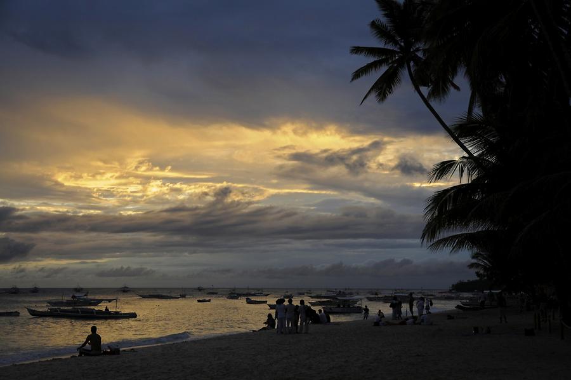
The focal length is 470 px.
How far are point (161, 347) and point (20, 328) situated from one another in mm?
34268

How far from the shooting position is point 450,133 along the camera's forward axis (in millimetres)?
17047

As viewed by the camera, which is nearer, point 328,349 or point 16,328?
point 328,349

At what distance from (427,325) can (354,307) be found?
1322 inches

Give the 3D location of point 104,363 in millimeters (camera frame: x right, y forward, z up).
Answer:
(-5478, 14312, -5248)

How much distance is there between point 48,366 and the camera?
14.2 meters

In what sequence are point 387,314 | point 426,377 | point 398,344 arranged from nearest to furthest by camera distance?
point 426,377 → point 398,344 → point 387,314

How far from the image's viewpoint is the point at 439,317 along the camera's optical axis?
36.3 metres

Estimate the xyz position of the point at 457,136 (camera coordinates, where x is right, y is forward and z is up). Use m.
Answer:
(6.23, 17.11, 1.92)

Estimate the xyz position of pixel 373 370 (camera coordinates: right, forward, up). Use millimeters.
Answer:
(2119, 11414, -4353)

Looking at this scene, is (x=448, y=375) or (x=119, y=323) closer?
(x=448, y=375)

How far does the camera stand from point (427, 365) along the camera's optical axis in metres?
12.2

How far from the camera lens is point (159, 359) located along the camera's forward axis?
14.9 meters

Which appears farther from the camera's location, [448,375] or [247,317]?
[247,317]

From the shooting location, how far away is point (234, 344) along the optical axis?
18.8 meters

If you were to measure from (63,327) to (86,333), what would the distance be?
7.41 metres

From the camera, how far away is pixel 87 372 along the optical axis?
41.7 feet

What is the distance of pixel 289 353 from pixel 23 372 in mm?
7767

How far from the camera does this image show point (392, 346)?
16281 millimetres

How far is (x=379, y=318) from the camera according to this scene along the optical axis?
93.4ft

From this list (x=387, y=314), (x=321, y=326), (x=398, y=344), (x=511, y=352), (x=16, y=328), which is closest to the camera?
(x=511, y=352)

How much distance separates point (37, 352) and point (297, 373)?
22675mm

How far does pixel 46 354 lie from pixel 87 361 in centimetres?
1257
